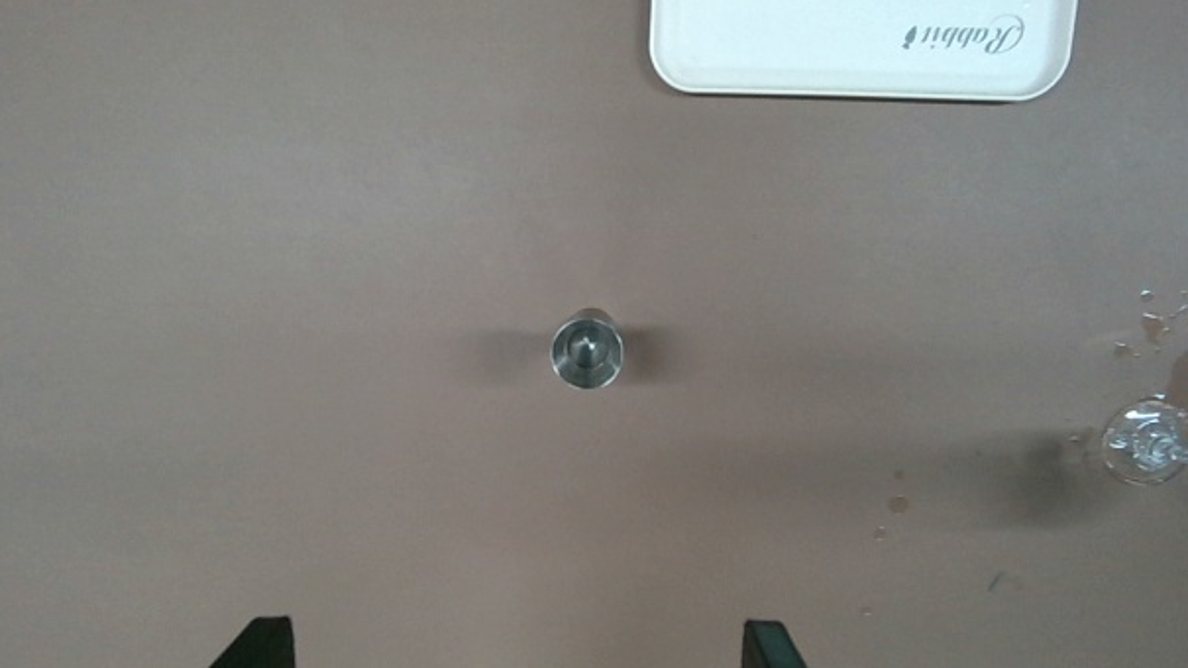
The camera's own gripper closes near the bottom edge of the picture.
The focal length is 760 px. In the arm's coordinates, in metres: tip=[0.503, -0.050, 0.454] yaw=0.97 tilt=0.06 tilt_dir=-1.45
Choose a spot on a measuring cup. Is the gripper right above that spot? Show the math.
Measuring cup: pixel (586, 352)
Spot straight below the gripper: (578, 382)
Offset right in the picture ≈ 0.009 m
Offset up in the picture ≈ 0.034 m
Picture right, in the arm's axes = (cos(yaw), sin(yaw)) = (cos(0.97), sin(0.97)) = (0.565, 0.825)
Picture up, in the arm's axes = (-sin(yaw), cos(yaw)) = (-0.825, 0.565)
Move = offset right * picture right + offset up * picture up = 0.009 * (0.565, 0.825) + 0.034 * (-0.825, 0.565) = (-0.023, 0.027) m
Goal = tip + move = (0.503, -0.050) + (-0.023, 0.027) = (0.480, -0.023) m
Length of the move = sqrt((-0.023)^2 + 0.027^2) = 0.035 m
Lined up (within 0.02 m)? 0.035 >= 0.02, so no
